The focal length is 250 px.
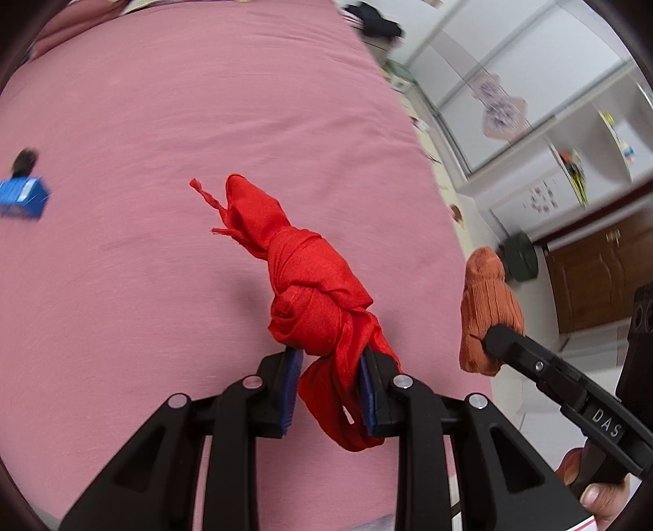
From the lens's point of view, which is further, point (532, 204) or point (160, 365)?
point (532, 204)

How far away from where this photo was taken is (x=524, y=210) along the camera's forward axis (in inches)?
47.82

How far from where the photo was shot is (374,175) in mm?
403

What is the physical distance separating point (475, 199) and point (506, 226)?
11.48 inches

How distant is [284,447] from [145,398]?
0.17m

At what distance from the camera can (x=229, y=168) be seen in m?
0.31

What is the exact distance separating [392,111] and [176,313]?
606 millimetres

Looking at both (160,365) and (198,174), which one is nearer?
(160,365)

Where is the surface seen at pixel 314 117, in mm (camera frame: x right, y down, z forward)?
(-25, -287, 395)

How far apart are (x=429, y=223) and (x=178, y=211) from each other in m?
0.41

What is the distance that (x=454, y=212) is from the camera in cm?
133.1

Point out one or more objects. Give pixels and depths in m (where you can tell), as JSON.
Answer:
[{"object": "knotted red cloth", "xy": [309, 302], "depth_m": 0.094}, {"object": "pink bed", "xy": [183, 163], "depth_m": 0.283}, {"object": "blue box", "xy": [23, 198]}]

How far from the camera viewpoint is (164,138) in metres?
0.28

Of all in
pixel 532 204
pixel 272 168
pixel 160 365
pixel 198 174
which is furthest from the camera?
pixel 532 204

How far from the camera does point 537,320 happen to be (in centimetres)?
154.4

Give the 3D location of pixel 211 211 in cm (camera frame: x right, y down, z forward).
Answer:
(-14.5, -7.8, 28.3)

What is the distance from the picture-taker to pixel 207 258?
267mm

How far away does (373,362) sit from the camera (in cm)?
8.9
